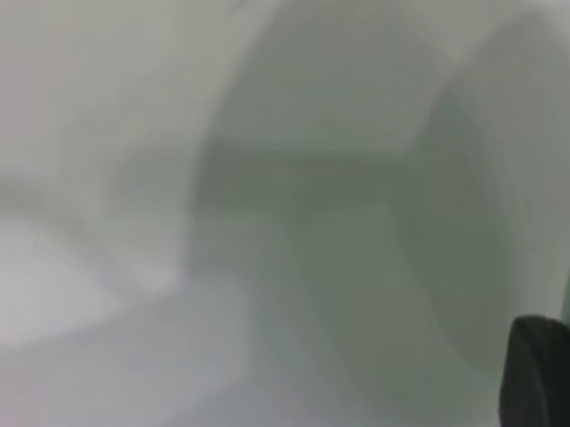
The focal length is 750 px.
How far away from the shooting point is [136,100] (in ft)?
0.54

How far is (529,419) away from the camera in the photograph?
0.357ft

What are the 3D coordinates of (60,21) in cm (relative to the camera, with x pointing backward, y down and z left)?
(-15.3, -3.9, 4.6)

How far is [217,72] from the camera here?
0.17 m

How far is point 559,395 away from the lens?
0.331 feet

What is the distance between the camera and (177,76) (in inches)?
6.64

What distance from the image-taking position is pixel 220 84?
175 mm

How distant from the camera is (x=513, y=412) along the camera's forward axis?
12.0cm

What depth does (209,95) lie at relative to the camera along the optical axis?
0.17 meters

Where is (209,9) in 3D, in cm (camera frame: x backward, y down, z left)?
(-17.3, -4.8, 1.8)

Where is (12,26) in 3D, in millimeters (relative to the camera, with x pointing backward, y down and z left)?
(-147, -37, 53)

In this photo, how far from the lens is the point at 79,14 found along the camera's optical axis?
6.13 inches
